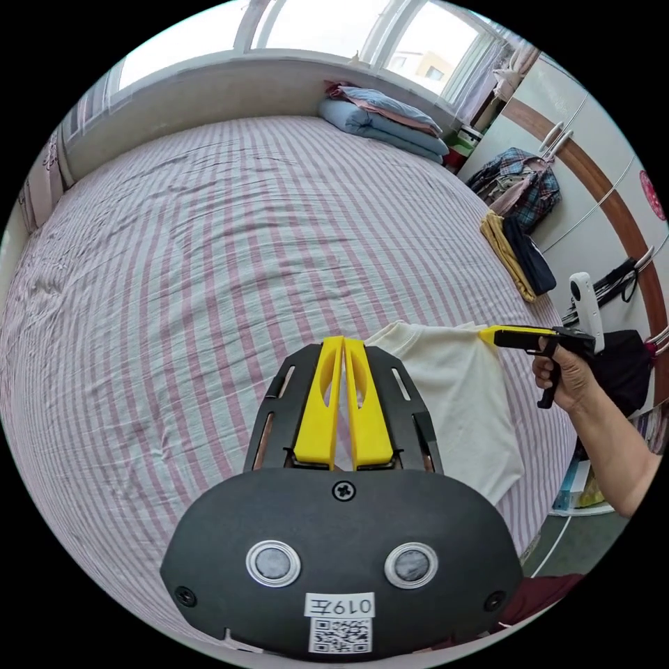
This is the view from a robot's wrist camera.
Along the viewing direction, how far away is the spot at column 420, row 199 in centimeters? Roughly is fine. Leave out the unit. 39
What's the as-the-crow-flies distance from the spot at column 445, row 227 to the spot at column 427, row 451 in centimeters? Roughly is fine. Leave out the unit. 49
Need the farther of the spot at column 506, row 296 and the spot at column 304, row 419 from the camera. spot at column 506, row 296
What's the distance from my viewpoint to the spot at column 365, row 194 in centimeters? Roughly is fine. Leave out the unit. 34
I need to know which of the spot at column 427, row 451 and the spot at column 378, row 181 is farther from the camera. spot at column 378, row 181
